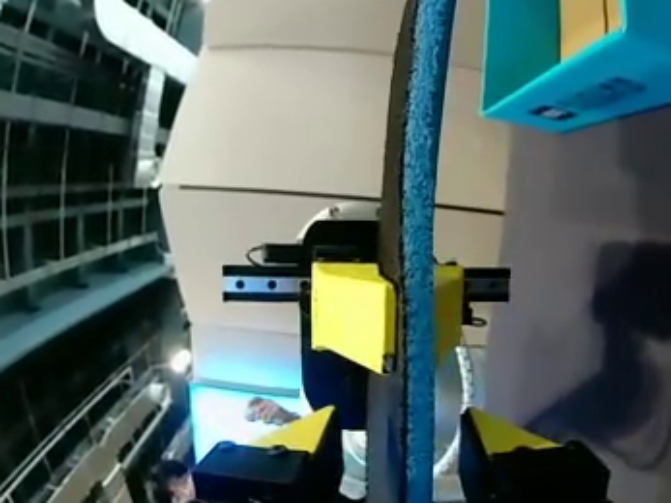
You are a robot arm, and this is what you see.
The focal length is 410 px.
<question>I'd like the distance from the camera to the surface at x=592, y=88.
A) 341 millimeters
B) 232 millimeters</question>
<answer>A</answer>
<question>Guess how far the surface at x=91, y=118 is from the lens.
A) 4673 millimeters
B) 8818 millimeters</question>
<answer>A</answer>
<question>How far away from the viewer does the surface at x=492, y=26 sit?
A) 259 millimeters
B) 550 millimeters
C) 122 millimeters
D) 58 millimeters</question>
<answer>B</answer>
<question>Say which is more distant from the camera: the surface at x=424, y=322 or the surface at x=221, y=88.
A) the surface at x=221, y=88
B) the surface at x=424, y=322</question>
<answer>A</answer>
